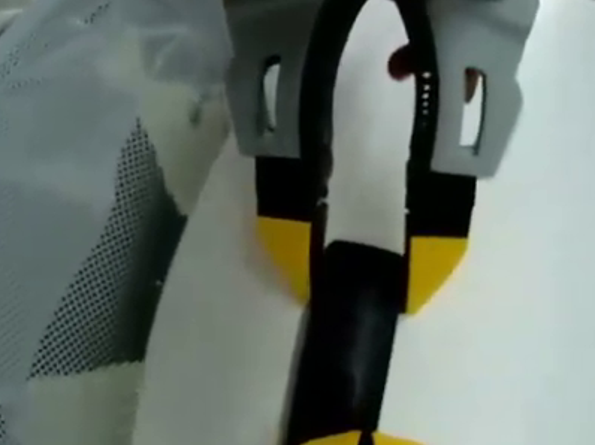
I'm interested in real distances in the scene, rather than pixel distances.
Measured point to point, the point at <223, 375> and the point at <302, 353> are 43 mm apart.
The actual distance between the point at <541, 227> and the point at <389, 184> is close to 92 mm.
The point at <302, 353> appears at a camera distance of 132 mm.
